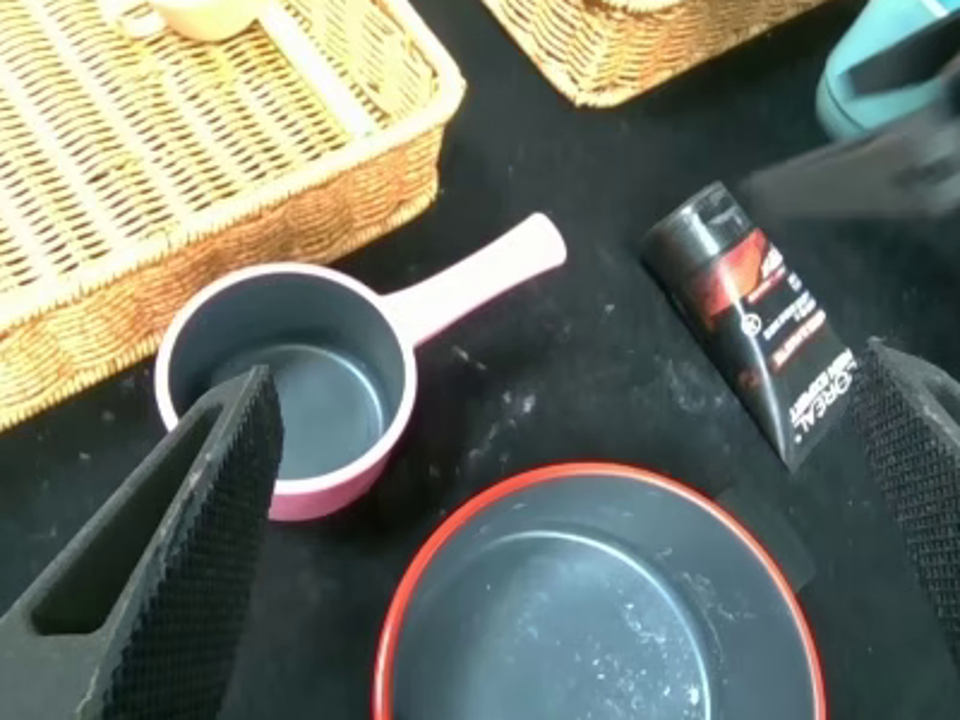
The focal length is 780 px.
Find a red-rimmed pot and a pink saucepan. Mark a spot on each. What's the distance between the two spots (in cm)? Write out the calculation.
Red-rimmed pot: pixel (601, 675), depth ≈ 30.5 cm
Pink saucepan: pixel (291, 318), depth ≈ 31.0 cm
Difference in the image plane ≈ 18.8 cm
Depth difference = 31.0 - 30.5 = 0.5 cm
Distance = √(difference in the image plane² + depth difference²) = √(18.8² + 0.5²) = 18.8 cm
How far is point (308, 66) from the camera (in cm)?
37.9
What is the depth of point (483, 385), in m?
0.342
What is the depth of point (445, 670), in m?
0.292
